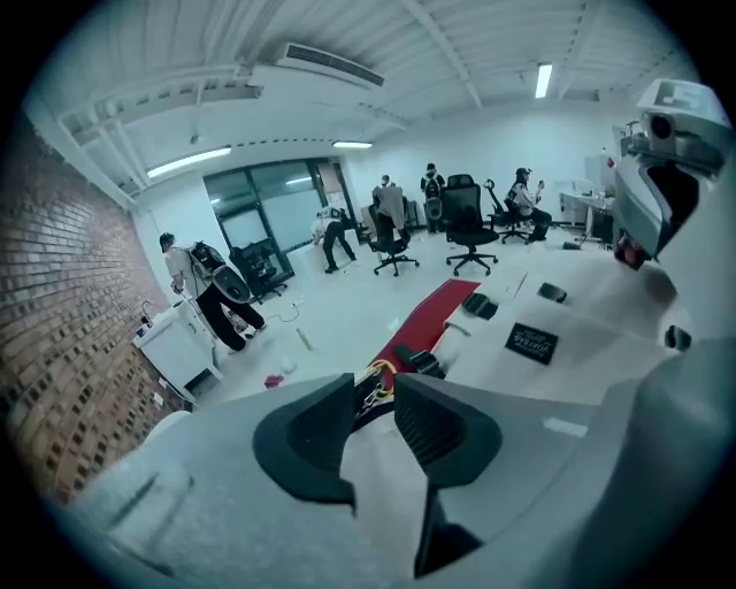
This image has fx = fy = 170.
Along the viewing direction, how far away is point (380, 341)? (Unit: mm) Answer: About 1344 mm from the camera.
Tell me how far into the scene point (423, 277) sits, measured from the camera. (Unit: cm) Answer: Depth: 206.5 cm.
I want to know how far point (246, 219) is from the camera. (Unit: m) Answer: 2.908 m, roughly.
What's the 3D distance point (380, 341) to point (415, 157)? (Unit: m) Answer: Best guess: 4.046 m.
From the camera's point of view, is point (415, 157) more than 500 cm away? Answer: Nope.
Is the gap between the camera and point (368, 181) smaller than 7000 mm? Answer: Yep.
